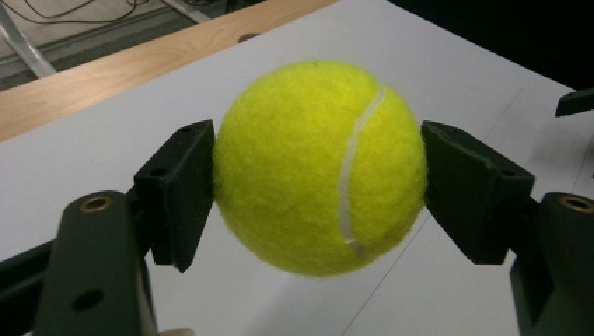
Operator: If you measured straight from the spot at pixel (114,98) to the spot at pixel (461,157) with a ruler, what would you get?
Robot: ~32.3 cm
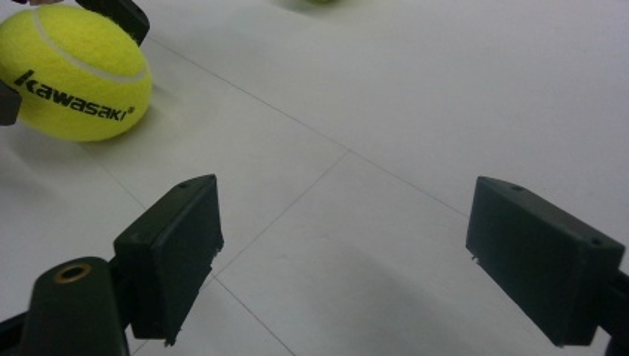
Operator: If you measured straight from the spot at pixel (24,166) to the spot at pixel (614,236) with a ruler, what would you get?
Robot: ~29.1 cm
